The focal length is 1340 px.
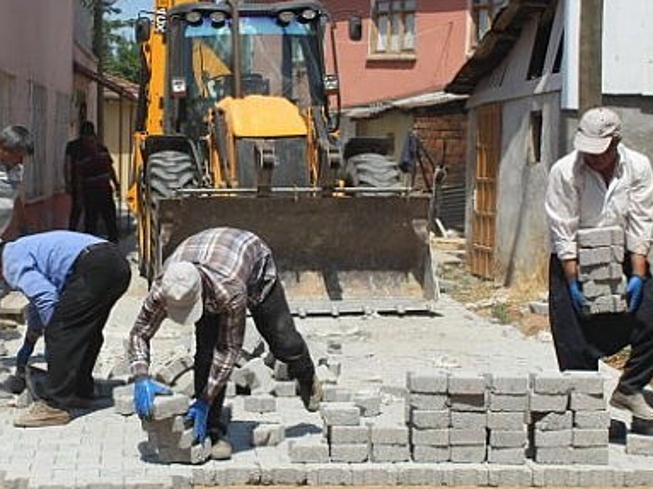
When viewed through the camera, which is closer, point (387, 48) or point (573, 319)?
point (573, 319)

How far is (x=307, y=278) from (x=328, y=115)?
2199 millimetres

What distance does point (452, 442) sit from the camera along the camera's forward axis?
7.32 m

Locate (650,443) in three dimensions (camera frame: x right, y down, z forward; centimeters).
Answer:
(180, 111, 758)

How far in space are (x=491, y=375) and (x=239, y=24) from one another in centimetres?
798

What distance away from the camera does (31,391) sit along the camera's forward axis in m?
8.34

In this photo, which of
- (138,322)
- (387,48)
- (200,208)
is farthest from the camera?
(387,48)

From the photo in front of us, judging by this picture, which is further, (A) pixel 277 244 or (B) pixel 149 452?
(A) pixel 277 244

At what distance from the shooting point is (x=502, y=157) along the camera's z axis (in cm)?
1661

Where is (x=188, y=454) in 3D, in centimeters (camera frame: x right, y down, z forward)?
(-74, 112, 711)

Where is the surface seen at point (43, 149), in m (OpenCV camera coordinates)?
(-4.01, -1.36, 18.75)

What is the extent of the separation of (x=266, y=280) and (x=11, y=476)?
70.9 inches

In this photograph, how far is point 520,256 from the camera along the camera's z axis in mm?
15710

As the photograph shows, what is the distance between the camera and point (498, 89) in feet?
55.2

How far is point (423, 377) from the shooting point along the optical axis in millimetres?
7249

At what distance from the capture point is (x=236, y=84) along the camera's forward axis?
46.9 feet

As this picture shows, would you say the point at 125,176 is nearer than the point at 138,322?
No

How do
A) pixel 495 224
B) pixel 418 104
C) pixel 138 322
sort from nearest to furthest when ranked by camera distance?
1. pixel 138 322
2. pixel 495 224
3. pixel 418 104

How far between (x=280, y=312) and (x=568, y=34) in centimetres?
741

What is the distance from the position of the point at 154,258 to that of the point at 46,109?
710 centimetres

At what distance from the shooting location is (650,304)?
24.7 ft

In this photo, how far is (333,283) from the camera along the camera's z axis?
13.1 meters

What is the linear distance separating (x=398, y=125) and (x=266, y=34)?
12.0m
